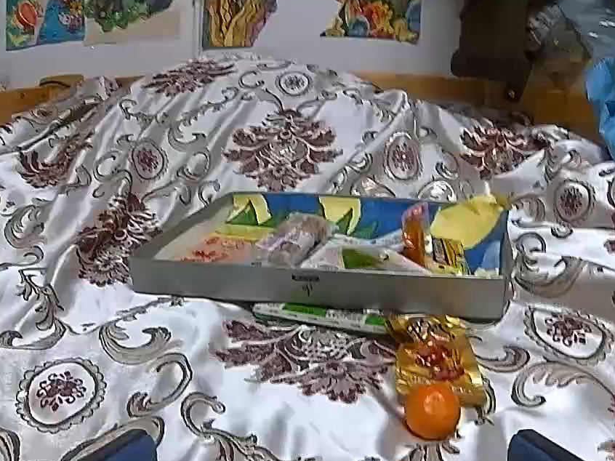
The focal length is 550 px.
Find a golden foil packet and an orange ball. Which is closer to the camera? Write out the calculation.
Golden foil packet: at (436, 352), depth ~ 38.2 cm
Orange ball: at (432, 407), depth ~ 31.6 cm
Compare the depths: 31.6 < 38.2
Closer: orange ball
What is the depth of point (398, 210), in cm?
67.1
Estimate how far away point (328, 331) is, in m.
0.440
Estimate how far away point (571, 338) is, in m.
0.397
